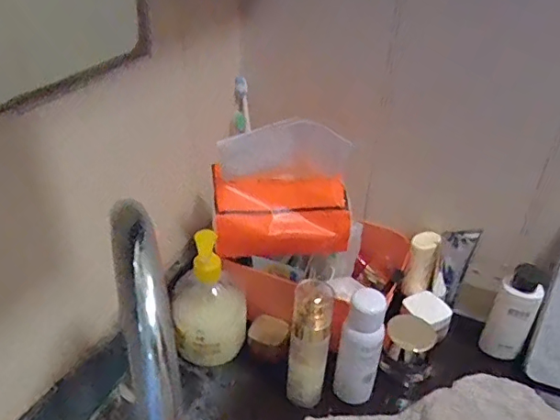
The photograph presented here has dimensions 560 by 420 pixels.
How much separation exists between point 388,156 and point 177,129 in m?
0.31

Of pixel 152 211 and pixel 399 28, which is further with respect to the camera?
pixel 152 211

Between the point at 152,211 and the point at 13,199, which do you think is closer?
the point at 13,199

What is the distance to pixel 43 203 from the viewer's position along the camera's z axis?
17.70 inches

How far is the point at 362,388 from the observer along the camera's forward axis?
0.58m

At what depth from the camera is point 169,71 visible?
2.075 ft

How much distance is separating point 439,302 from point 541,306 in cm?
12.0

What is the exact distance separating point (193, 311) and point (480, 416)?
13.05 inches

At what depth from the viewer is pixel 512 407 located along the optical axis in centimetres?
56.8

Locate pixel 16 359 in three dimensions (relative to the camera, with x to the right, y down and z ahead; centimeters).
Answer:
(-23.0, 13.1, 45.5)

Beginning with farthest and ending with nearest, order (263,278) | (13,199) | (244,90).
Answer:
(244,90) > (263,278) > (13,199)

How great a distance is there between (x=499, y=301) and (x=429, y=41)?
312 millimetres

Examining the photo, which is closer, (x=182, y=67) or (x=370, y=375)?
(x=370, y=375)

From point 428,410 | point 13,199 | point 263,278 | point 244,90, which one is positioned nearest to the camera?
point 13,199

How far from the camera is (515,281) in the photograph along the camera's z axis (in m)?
0.61

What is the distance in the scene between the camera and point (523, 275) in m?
0.61

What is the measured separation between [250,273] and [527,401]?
0.34m

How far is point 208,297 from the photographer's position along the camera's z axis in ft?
1.96

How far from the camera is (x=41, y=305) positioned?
0.46m

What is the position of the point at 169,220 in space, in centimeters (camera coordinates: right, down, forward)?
(-14.3, 1.4, 67.6)

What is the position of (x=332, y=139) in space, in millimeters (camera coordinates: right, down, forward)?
(56, -75, 558)

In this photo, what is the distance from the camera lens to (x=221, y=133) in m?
0.69

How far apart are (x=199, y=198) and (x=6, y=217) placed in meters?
0.27
